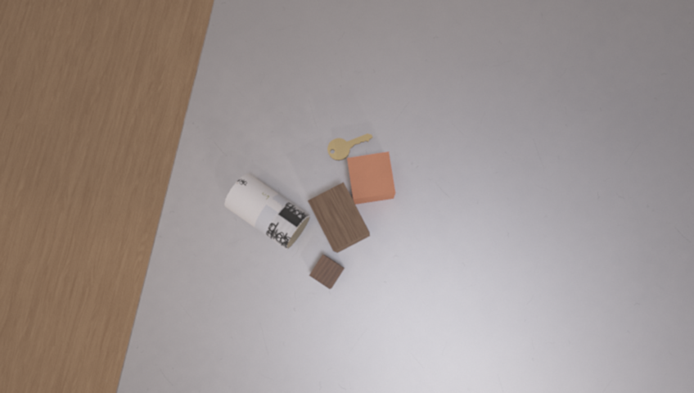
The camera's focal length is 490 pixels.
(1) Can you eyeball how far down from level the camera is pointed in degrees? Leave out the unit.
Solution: 81
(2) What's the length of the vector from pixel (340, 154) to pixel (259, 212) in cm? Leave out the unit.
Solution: 8.5
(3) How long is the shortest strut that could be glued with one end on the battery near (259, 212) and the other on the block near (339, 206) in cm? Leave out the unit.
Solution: 0.5
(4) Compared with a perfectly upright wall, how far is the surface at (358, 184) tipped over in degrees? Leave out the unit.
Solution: 90
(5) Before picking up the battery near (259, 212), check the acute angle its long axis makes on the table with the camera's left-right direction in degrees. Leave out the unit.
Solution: 34
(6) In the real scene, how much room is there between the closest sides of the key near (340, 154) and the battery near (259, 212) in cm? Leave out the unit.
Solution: 5.1
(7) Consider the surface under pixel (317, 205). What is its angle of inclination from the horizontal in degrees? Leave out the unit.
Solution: 0
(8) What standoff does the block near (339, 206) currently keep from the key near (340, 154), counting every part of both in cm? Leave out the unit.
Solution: 2.7
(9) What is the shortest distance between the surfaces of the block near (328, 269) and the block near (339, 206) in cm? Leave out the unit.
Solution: 0.7
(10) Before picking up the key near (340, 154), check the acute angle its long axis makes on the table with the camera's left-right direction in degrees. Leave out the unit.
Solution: 12
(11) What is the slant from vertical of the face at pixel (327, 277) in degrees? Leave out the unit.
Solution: 90
